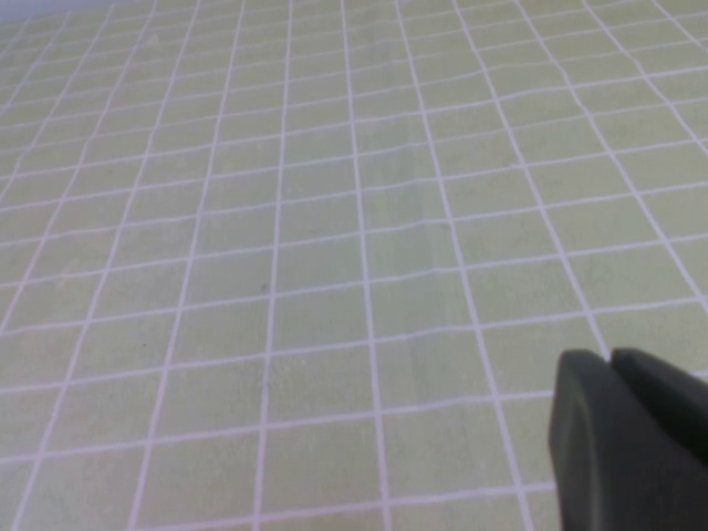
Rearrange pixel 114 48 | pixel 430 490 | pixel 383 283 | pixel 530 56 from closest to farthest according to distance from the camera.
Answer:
pixel 430 490, pixel 383 283, pixel 530 56, pixel 114 48

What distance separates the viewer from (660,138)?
1.374 ft

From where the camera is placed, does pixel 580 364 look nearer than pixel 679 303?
Yes

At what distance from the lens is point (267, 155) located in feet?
1.574

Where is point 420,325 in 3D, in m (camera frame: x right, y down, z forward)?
(0.034, 0.023, 0.333)

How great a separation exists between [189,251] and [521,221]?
19.7 cm

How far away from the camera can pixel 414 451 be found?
0.919 ft

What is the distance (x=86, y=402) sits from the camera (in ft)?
1.083

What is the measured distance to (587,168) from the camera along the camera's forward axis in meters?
0.407

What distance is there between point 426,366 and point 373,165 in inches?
7.10

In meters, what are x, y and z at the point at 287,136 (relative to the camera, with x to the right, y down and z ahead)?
(-0.048, -0.106, 0.494)

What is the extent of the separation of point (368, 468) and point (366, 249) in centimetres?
14.3

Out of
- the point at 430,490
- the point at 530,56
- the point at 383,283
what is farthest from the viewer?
the point at 530,56

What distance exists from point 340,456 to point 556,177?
0.733 ft

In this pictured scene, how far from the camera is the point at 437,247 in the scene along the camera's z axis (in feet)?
1.232

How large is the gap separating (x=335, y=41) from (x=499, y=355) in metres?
0.398

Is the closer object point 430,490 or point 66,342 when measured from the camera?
point 430,490

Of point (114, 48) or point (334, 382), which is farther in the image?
point (114, 48)

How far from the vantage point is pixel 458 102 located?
492 mm

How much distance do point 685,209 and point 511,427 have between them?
0.173 m

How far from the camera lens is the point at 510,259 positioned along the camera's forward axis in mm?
359

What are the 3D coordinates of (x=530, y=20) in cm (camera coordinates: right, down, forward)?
(15.2, -22.1, 57.6)

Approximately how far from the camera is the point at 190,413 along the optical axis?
315mm
